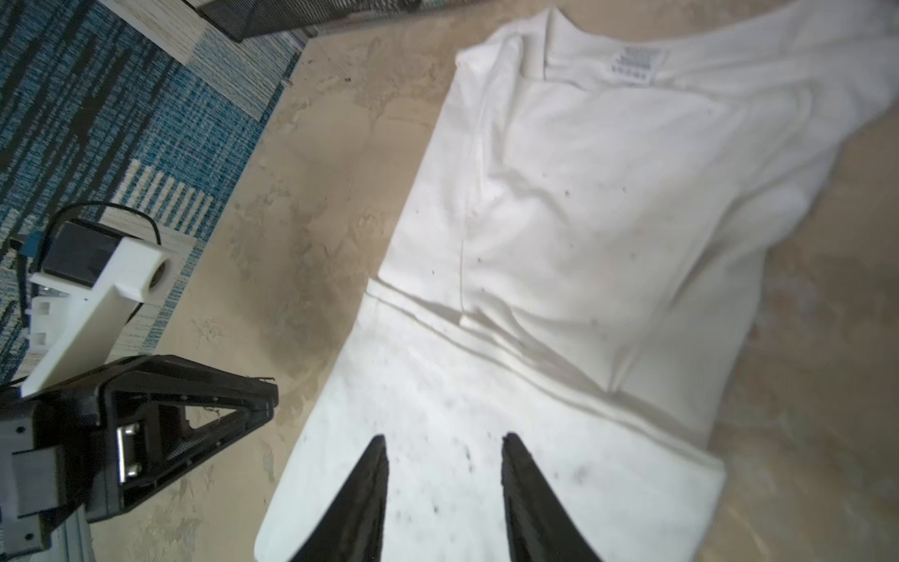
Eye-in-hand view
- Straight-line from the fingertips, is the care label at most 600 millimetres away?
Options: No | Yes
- Yes
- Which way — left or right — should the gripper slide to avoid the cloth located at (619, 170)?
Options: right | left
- left
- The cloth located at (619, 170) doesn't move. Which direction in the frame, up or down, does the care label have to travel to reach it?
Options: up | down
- down
